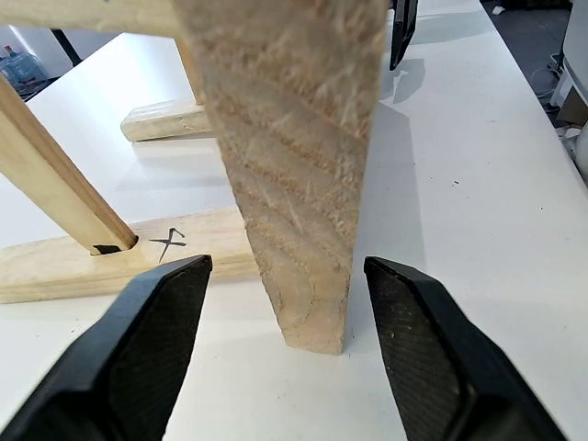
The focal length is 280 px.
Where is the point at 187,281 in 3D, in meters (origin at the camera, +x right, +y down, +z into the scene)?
(-0.030, 0.012, 0.080)

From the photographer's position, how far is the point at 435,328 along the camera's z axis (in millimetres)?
61

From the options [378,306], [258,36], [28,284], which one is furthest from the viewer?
[28,284]

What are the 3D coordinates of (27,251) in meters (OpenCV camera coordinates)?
(-0.171, 0.007, 0.178)

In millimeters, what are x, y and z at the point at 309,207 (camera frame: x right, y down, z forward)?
(4, -9, 76)

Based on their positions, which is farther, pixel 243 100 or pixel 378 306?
pixel 378 306

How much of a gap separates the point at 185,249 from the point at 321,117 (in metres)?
0.11

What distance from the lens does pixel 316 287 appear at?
0.10m

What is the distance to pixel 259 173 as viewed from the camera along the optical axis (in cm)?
7.1

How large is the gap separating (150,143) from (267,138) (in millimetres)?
287

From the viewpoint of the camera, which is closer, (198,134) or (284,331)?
(284,331)

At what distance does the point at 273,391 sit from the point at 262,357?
0.050 ft

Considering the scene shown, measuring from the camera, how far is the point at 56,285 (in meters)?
0.16

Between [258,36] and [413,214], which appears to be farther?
[413,214]

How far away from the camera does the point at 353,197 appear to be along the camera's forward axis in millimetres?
72

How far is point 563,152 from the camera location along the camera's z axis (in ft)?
0.62

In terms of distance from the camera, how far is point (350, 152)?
0.07m

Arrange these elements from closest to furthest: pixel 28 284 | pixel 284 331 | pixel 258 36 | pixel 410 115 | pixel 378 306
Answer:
pixel 258 36
pixel 378 306
pixel 284 331
pixel 28 284
pixel 410 115

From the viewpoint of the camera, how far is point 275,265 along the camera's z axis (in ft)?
0.30

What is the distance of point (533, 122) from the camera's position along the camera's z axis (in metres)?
0.21

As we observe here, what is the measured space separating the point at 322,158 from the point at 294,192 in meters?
0.01

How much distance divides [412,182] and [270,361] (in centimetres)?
14.7
